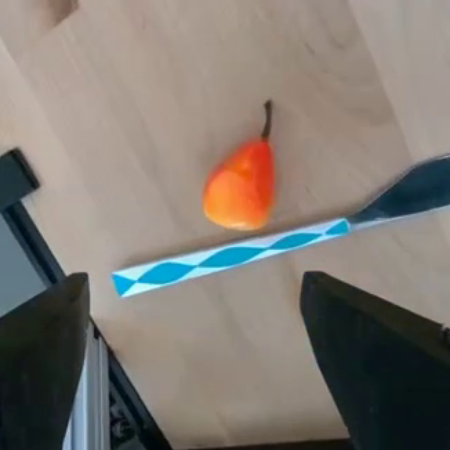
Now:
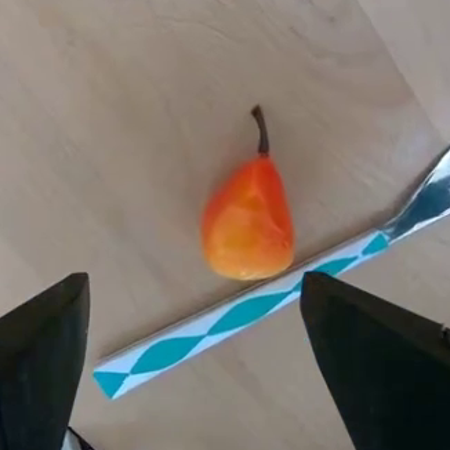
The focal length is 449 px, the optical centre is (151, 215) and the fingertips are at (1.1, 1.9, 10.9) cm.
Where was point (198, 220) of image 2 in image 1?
[205, 177]
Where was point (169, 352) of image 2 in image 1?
[168, 272]
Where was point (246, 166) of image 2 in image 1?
[247, 144]
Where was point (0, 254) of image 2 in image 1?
[65, 172]
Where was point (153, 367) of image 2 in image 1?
[155, 281]
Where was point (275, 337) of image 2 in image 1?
[252, 282]
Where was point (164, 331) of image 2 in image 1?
[169, 257]
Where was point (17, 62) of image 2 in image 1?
[103, 33]
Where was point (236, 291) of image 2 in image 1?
[226, 239]
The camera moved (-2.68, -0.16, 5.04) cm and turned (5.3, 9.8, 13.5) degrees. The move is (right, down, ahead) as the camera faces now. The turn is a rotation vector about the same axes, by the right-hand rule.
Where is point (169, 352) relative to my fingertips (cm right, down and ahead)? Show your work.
Same point in image 1: (168, 272)
Lens distortion: small
Without the rotation = (168, 272) rotated by (-5.3, -9.8, -13.5) degrees = (109, 318)
Disparity in x = 109 - 169 = -60 px
Pixels from centre = 109 - 151 = -42 px
Depth = (focal length · move right - pixels from centre · move ahead) / disparity = (449 · (-2.68) - (-42) · 5.04) / (-60) = (-1203.32 - (-211.68)) / (-60) = -991.64 / (-60) = 16.5 cm
Right of the camera = (x - centre x) · depth / focal length = (169 - 151) · 16.5 / 449 = 0.7 cm
Down from the camera = (y - centre y) · depth / focal length = (352 - 215) · 16.5 / 449 = 5.0 cm
From the fingertips = (right, down, depth) - fingertips = (0.7, 5.0, 16.5) - (1.1, 1.9, 10.9) = (-0.4, 3.1, 5.6) cm
If I closed now, would that point be between the fingertips? no
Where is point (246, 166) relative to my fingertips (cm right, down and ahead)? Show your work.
Same point in image 1: (247, 144)
Lens distortion: small
Without the rotation = (247, 144) rotated by (-5.3, -9.8, -13.5) degrees = (155, 176)
Disparity in x = 155 - 246 = -91 px
Pixels from centre = 155 - 151 = 4 px
Depth = (focal length · move right - pixels from centre · move ahead) / disparity = (449 · (-2.68) - 4 · 5.04) / (-91) = (-1203.32 - 20.16) / (-91) = -1223.48 / (-91) = 13.4 cm
Right of the camera = (x - centre x) · depth / focal length = (246 - 151) · 13.4 / 449 = 2.8 cm
Down from the camera = (y - centre y) · depth / focal length = (166 - 215) · 13.4 / 449 = -1.5 cm
From the fingertips = (right, down, depth) - fingertips = (2.8, -1.5, 13.4) - (1.1, 1.9, 10.9) = (1.7, -3.4, 2.5) cm
If I closed now, would that point be between the fingertips? no
